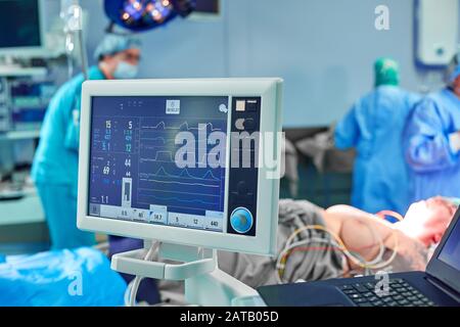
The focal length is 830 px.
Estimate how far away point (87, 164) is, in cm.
173.5
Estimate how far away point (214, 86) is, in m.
1.614
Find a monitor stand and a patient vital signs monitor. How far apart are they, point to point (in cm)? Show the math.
Monitor stand: at (191, 273), depth ≈ 168.2 cm
Patient vital signs monitor: at (182, 160), depth ≈ 165.3 cm
Gap across the image ≈ 22.8 cm
Depth gap = 168.2 - 165.3 = 2.9 cm
Straight-line distance = sqrt(gap across the image^2 + depth gap^2) = sqrt(22.8^2 + 2.9^2) = 23.0 cm
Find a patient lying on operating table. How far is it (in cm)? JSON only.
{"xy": [340, 244], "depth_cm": 258.0}
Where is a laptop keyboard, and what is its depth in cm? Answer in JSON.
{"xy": [386, 298], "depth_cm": 158.6}
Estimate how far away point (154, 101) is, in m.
1.673
